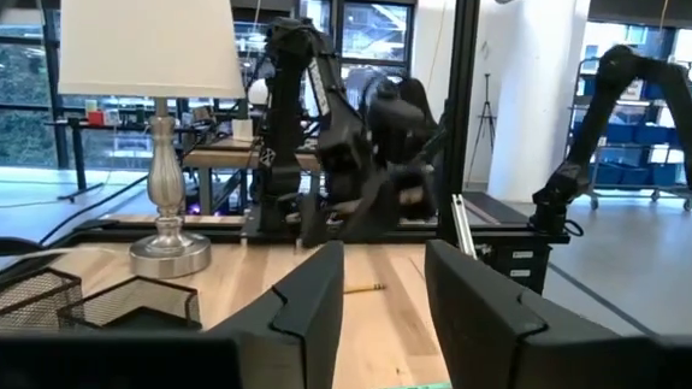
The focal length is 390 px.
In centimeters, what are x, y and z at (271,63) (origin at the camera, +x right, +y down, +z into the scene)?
(-12.9, -22.8, 67.5)

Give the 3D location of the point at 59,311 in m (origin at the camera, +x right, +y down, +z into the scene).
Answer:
(-0.277, 0.113, 0.377)

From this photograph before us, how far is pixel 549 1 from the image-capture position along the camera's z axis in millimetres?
4231

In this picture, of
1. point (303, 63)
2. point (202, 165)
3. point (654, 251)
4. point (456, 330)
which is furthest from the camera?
point (654, 251)

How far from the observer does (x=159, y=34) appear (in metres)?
0.52

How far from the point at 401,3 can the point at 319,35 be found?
14.082 feet

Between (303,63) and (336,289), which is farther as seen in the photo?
(303,63)

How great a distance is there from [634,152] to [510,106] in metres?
1.71

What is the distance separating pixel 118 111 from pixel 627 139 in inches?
226.94

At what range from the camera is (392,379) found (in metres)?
0.41

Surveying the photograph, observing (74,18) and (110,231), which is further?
(110,231)

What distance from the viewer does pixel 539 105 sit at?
4.43m

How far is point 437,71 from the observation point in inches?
171.63

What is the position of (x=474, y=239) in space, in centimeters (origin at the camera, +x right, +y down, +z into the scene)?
(27.9, 9.6, 83.9)

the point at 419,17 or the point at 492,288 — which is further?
the point at 419,17

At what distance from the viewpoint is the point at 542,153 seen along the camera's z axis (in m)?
4.52

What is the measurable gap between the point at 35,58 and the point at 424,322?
5.00m

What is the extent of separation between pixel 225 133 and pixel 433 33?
274.8 centimetres

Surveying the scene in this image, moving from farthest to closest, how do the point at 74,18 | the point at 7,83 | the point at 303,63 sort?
the point at 7,83
the point at 303,63
the point at 74,18

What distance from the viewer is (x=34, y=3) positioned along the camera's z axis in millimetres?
3883

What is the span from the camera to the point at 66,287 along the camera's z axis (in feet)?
1.22

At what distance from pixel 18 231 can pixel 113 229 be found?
2905mm

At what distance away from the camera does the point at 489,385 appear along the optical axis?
2.70 inches
